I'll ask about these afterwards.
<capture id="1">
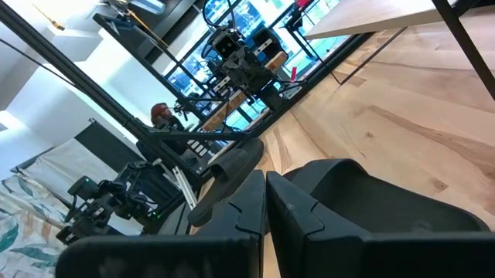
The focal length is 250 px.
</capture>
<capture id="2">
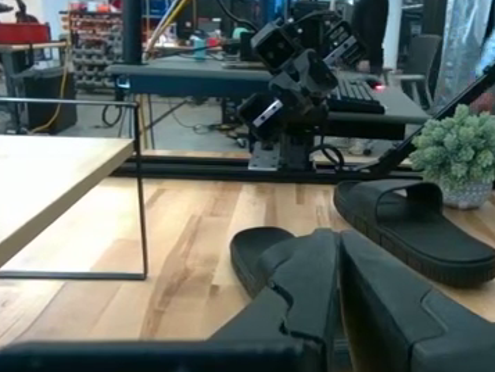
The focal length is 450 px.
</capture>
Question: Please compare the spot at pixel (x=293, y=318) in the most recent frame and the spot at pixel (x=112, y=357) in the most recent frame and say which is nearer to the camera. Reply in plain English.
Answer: The spot at pixel (x=112, y=357) in the most recent frame is nearer the lens.

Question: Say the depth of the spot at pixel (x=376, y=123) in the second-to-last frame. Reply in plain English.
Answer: Around 39.6cm.

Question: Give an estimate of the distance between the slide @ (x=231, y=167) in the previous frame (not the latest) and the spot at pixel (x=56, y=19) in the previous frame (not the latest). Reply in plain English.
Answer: ~347.9cm

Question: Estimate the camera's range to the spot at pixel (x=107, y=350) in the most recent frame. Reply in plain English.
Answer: Its depth is about 3.6cm.

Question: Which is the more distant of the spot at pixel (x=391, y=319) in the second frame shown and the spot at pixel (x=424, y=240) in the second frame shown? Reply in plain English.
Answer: Farther: the spot at pixel (x=424, y=240) in the second frame shown

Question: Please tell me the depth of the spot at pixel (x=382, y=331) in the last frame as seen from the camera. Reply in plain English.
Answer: I'd say 7.0cm.

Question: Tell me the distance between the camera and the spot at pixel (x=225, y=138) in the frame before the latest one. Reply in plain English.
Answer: About 78.0cm from the camera.

